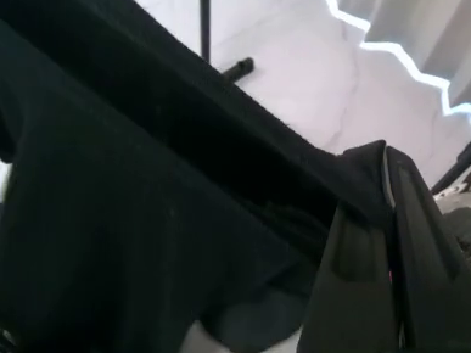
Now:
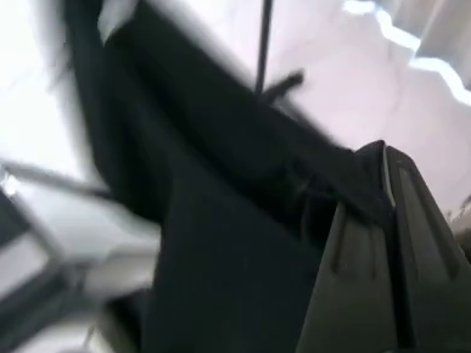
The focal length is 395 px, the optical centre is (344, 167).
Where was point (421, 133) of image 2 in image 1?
[381, 116]
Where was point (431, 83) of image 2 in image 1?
[386, 63]
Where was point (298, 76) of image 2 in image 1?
[248, 63]
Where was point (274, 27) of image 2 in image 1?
[217, 9]
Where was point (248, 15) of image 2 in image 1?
out of view
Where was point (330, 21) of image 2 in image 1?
[278, 0]
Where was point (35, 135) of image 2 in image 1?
out of view
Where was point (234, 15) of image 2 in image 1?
out of view
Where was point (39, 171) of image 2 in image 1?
out of view
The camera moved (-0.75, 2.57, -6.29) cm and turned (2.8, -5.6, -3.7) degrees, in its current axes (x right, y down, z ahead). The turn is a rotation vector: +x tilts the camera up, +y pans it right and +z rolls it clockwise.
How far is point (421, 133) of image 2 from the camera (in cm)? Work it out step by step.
In image 1: (381, 116)
Lens distortion: small
Corrected for the turn = (381, 116) rotated by (-2.8, 5.6, 3.7) degrees = (423, 139)
Disparity in y = 139 − 133 = 6 px, too small to triangulate
Depth ≈ 144.4 cm
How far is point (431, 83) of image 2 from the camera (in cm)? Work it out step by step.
In image 1: (386, 63)
Lens distortion: small
Corrected for the turn = (386, 63) rotated by (-2.8, 5.6, 3.7) degrees = (431, 86)
Disparity in y = 86 − 83 = 3 px, too small to triangulate
Depth ≈ 157.9 cm
